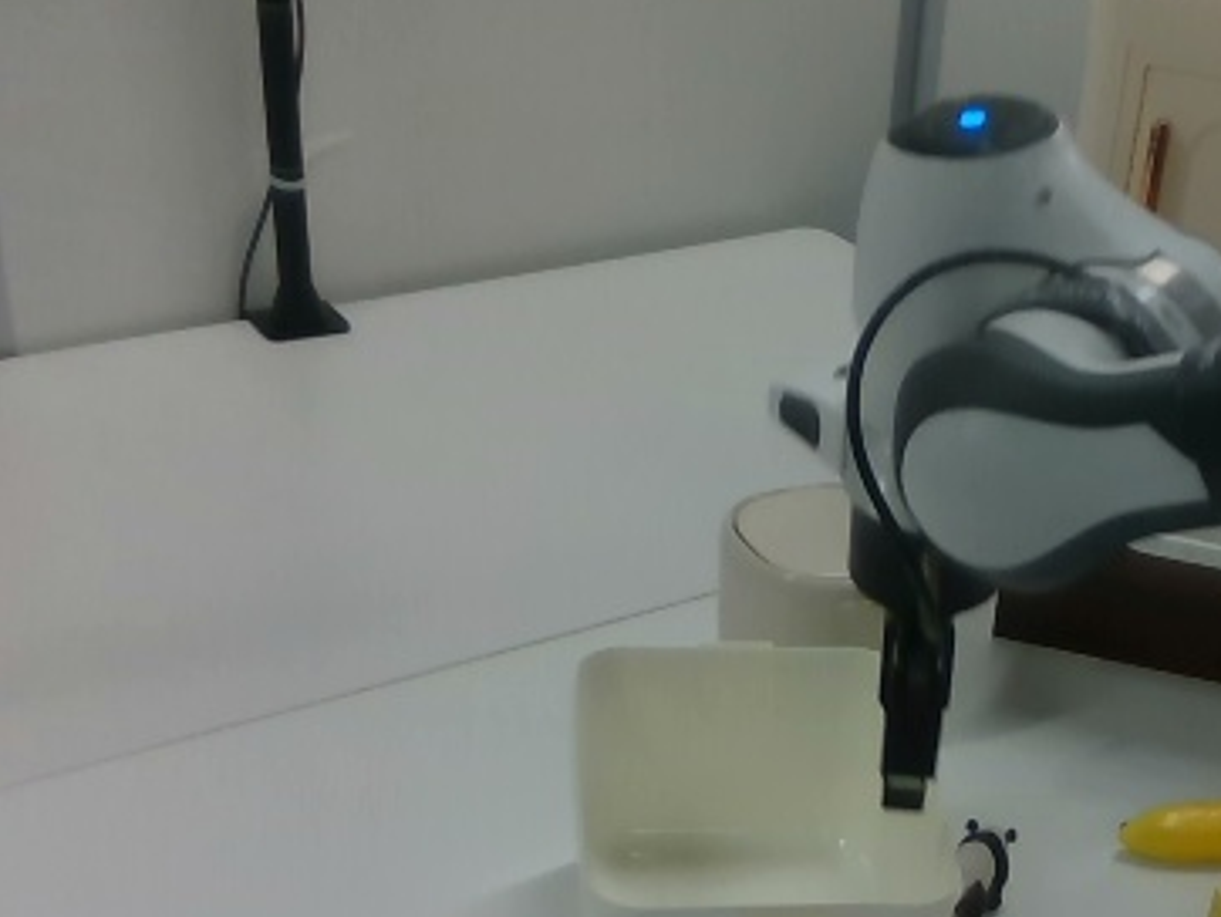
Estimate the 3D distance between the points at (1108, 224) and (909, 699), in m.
0.243
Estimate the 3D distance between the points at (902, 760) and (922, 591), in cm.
8.3
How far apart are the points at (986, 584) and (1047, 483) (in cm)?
21.4
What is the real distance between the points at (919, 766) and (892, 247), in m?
0.255
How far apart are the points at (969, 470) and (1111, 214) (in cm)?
13.7
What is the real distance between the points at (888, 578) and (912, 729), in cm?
7.2
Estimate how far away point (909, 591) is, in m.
0.945
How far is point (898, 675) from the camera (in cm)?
94.4
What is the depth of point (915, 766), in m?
0.972
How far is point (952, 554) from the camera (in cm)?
78.4
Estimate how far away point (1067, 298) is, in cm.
78.5
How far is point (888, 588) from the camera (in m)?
0.949
